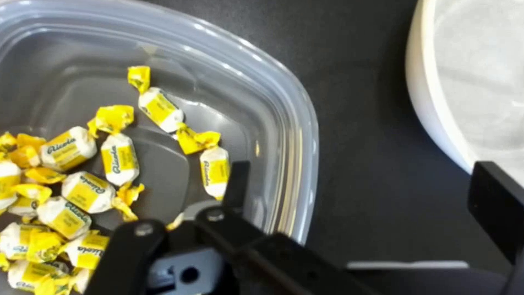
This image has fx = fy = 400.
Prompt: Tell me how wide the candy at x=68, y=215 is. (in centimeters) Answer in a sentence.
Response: I'd estimate 1.5 centimeters.

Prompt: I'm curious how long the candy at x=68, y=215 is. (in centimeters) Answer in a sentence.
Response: That's around 2.7 centimeters.

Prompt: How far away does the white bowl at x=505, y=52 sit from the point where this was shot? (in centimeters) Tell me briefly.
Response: 24.9 centimeters from the camera.

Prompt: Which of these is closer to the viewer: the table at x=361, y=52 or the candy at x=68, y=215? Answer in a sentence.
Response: The candy is in front.

